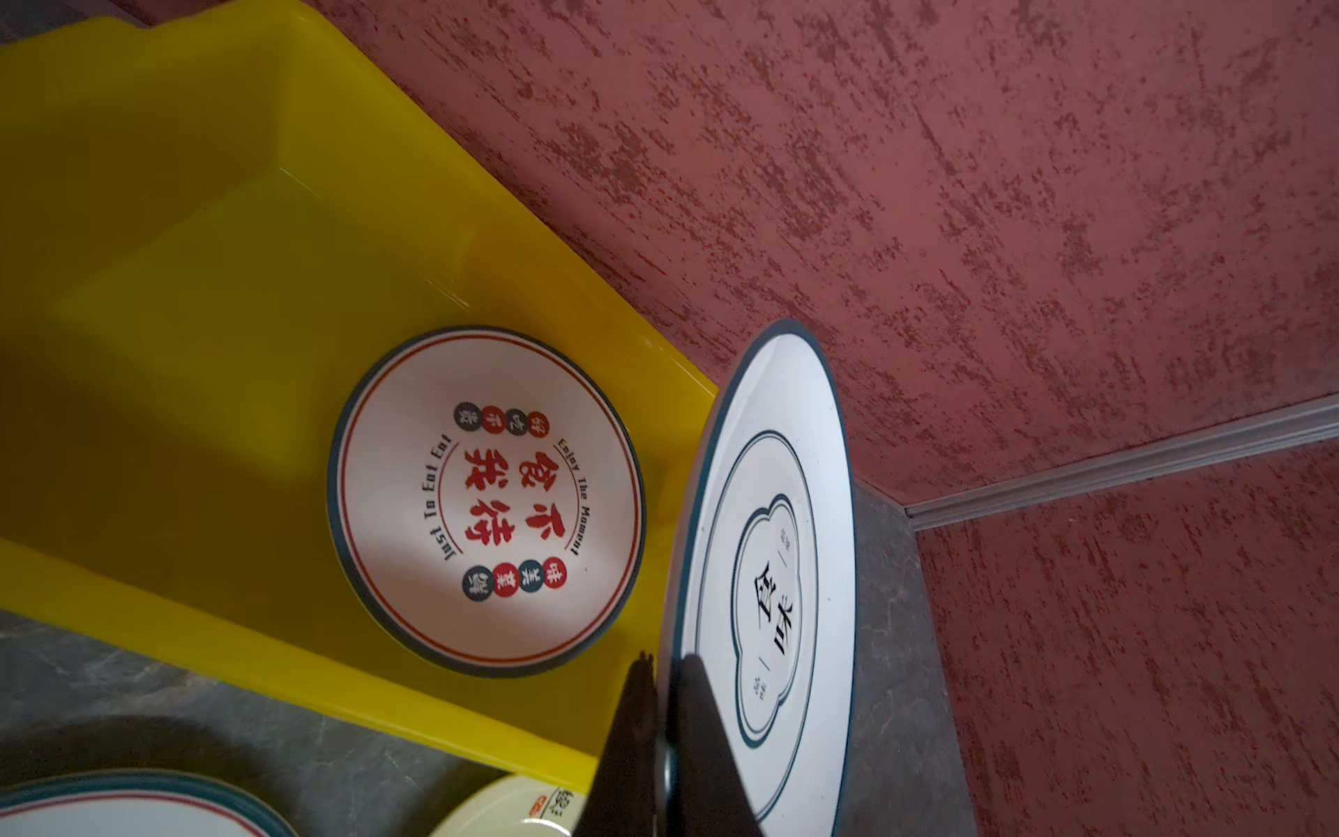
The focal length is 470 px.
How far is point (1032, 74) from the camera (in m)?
0.277
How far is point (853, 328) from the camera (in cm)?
46.5
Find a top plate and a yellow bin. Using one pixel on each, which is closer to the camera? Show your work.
Top plate: pixel (485, 478), depth ≈ 29.0 cm
Yellow bin: pixel (248, 222), depth ≈ 26.3 cm
Comparison: 26.3 < 29.0
Closer to the camera: yellow bin
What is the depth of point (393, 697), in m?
0.160
